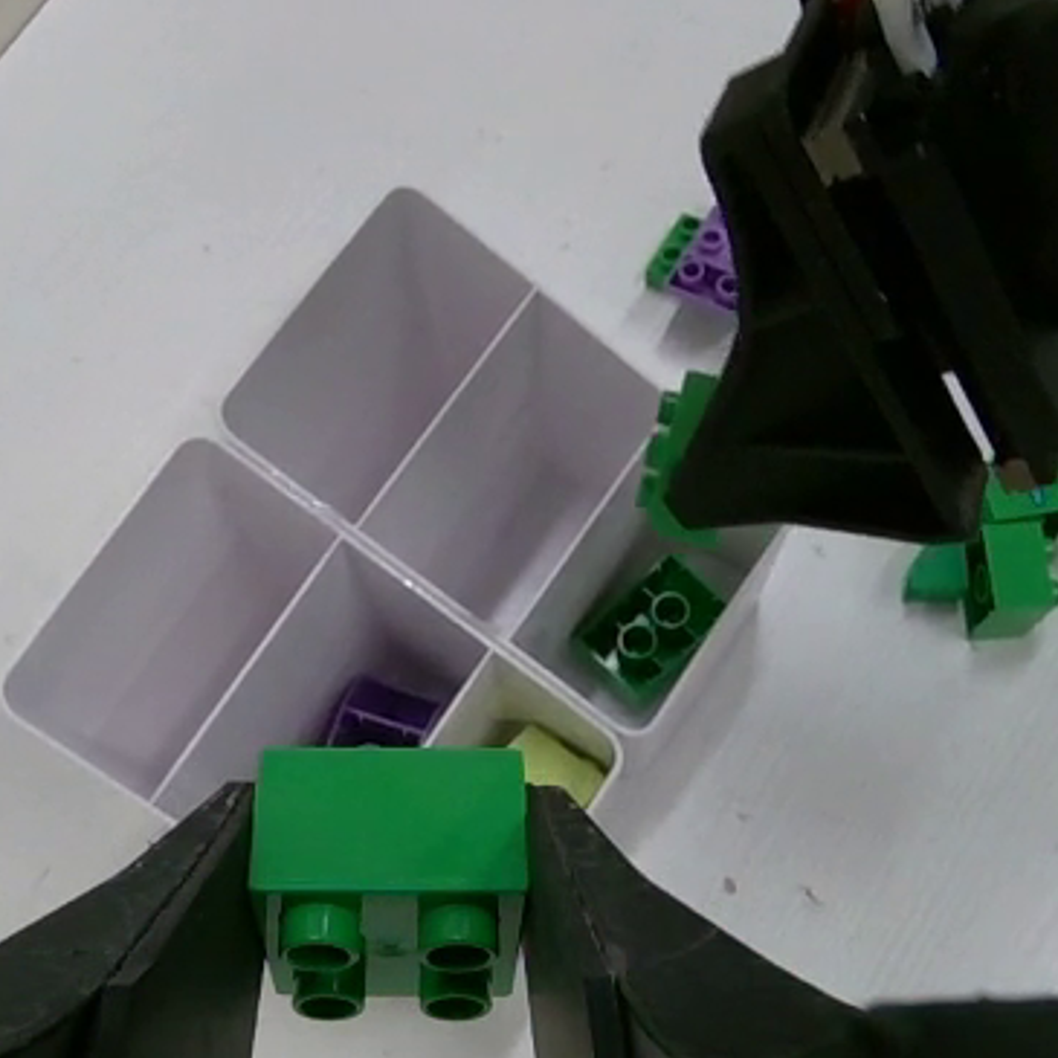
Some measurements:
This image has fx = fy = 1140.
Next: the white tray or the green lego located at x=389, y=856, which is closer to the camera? The green lego
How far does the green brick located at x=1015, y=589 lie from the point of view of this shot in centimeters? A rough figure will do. 38 centimeters
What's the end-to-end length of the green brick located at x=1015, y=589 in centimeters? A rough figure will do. 4 centimeters
